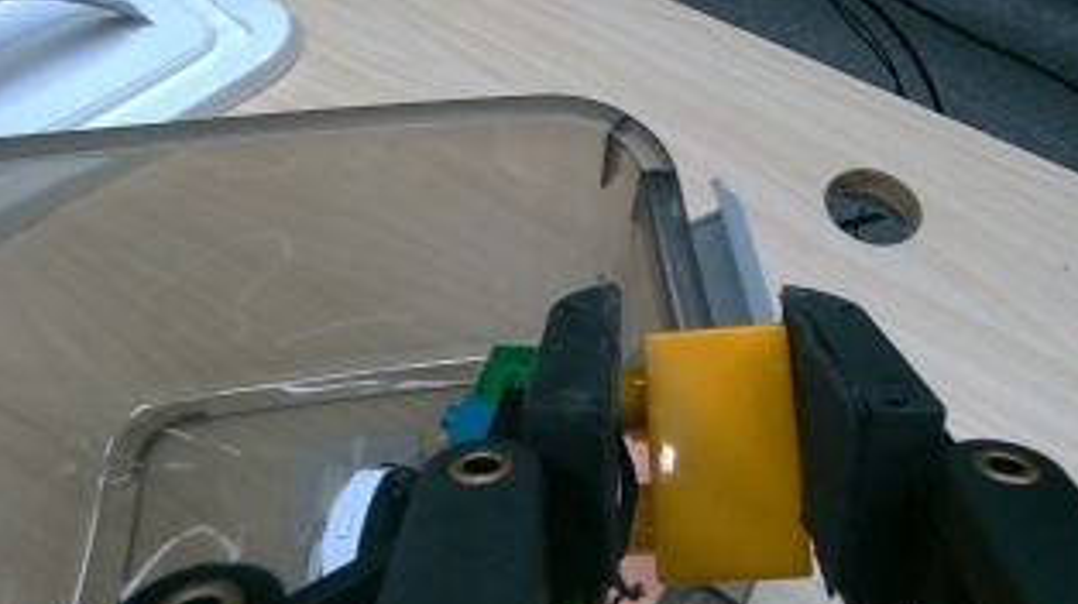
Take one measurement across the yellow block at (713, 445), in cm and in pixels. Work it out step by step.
Actual size ≈ 3.0 cm
Edge pixels: (705, 331), (723, 578)
Size in the image = sqrt((723 - 705)^2 + (578 - 331)^2) = 248 px
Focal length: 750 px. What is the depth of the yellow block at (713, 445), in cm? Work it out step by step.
Distance from the camera = focal length * actual size / size in the image = 750 * 3.0 / 248 = 9.1 cm
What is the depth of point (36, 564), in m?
0.268
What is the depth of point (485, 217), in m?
0.257
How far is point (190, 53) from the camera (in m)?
0.401
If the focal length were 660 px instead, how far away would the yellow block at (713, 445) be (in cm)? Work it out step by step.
Distance from the camera = focal length * actual size / size in the image = 660 * 3.0 / 248 = 8.0 cm
